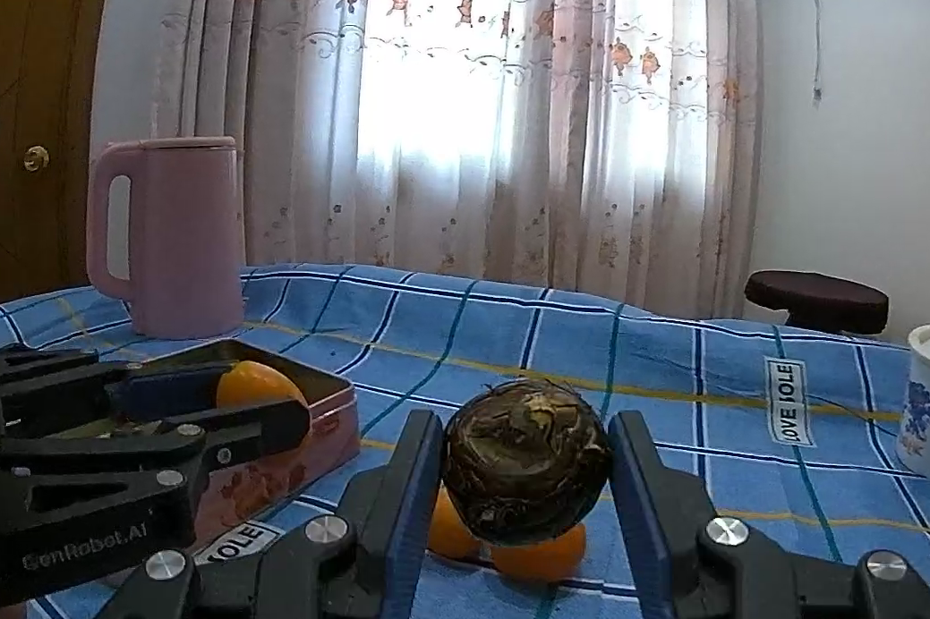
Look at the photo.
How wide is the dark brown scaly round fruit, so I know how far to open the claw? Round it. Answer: 4 centimeters
